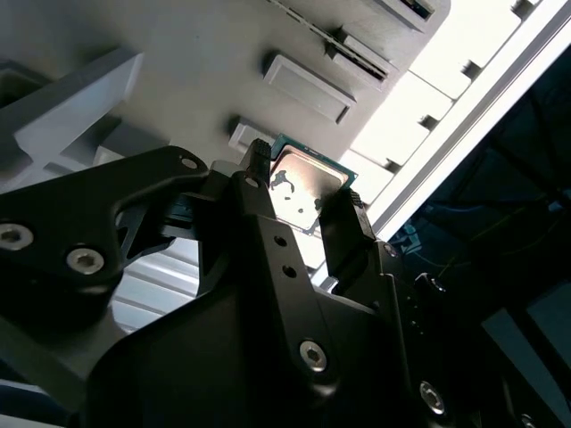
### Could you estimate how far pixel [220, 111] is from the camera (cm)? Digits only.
22.8

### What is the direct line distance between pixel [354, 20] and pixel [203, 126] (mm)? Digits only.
112

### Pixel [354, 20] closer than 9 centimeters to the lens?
No.

